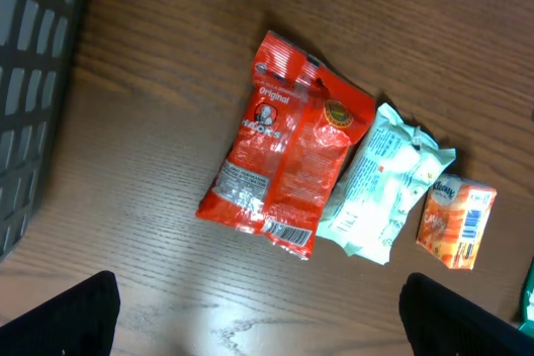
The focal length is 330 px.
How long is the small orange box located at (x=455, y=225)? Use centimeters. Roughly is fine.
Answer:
7 centimeters end to end.
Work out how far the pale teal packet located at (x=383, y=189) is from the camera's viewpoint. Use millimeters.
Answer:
Depth: 285 millimeters.
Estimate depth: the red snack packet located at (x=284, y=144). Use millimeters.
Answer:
Its depth is about 263 millimeters.
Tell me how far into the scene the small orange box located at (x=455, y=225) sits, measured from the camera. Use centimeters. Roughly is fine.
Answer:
28 centimeters, roughly.
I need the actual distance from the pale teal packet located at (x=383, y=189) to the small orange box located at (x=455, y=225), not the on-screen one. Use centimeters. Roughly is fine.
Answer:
It's about 7 centimeters.
